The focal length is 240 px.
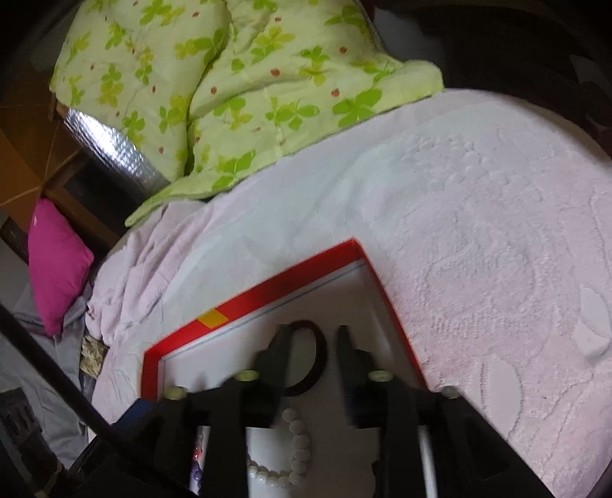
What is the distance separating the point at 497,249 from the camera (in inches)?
5.08

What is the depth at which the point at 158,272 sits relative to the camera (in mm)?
348

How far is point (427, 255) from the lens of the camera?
0.156 meters

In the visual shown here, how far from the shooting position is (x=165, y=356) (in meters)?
0.224

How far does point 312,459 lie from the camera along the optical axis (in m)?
0.111

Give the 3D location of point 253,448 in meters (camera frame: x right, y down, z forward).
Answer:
(-0.041, 0.128, 0.130)

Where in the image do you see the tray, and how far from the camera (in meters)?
(267, 295), 0.179 meters

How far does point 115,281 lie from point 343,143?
0.499 m

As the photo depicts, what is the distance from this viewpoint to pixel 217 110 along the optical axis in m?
0.448

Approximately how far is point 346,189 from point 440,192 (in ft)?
0.317

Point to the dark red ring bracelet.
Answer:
(319, 352)

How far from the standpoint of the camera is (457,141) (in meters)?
0.200

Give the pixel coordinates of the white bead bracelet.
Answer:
(298,446)

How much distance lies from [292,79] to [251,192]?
297 millimetres

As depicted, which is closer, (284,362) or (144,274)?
(284,362)

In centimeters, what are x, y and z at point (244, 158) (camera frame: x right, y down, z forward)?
(-12.7, -21.4, 40.3)

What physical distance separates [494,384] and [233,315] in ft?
0.651

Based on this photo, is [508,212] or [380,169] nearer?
[508,212]

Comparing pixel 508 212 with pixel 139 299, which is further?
pixel 139 299

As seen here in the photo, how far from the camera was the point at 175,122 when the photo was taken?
44.6 centimetres
